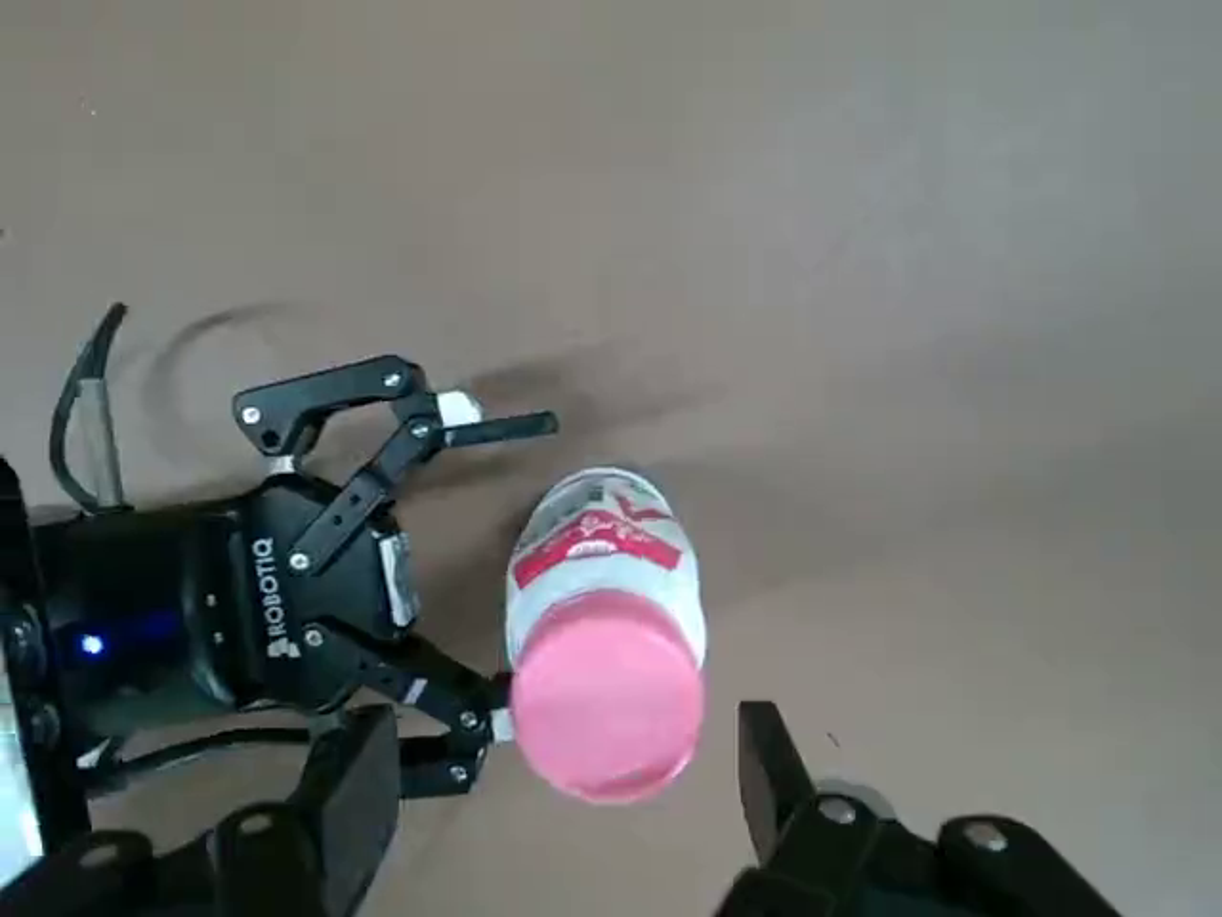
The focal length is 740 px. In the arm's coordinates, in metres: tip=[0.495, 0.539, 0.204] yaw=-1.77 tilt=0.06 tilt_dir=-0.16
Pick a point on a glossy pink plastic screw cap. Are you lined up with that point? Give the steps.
Glossy pink plastic screw cap: pixel (611, 698)
Going straight down, the gripper lands at: (573, 720)
Gap right in the image ≈ 0.008 m
Gap up in the image ≈ 0.009 m
Image right, in the arm's axes = (cos(yaw), sin(yaw)) = (cos(-1.77), sin(-1.77)) = (-0.198, -0.980)
Image up, in the arm's axes = (-sin(yaw), cos(yaw)) = (0.980, -0.198)
Move = gap right × image right + gap up × image up = 0.008 × (-0.198, -0.980) + 0.009 × (0.980, -0.198) = (0.007, -0.010) m
Goal = tip + move = (0.495, 0.539) + (0.007, -0.010) = (0.502, 0.529) m
Length of the move = √(0.007² + (-0.010)²) = 0.012 m
Lined up (within 0.02 m)? 0.012 < 0.02, so yes
